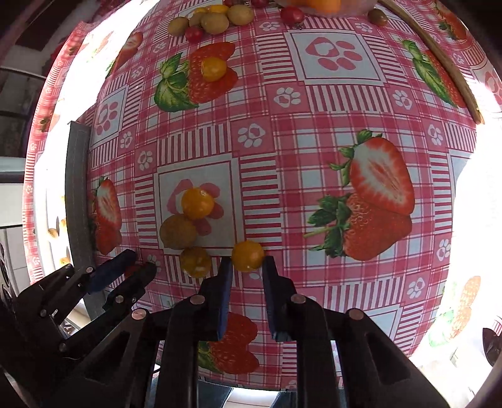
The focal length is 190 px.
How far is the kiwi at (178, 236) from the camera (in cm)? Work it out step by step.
True size ≈ 2.4 cm
Edge pixels: (171, 215), (183, 249)
Size in pixels = √((183 − 171)² + (249 − 215)²) = 36 px
Distance from the camera = focal length × true size ÷ size in pixels = 190 × 2.4 ÷ 36 = 12.7 cm
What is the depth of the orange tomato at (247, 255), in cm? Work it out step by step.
True size ≈ 2.0 cm
Edge pixels: (243, 241), (253, 271)
Size in pixels = √((253 − 243)² + (271 − 241)²) = 32 px
Distance from the camera = focal length × true size ÷ size in pixels = 190 × 2.0 ÷ 32 = 11.9 cm
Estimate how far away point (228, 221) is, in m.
0.14
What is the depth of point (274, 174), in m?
0.12
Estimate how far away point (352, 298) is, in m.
0.12
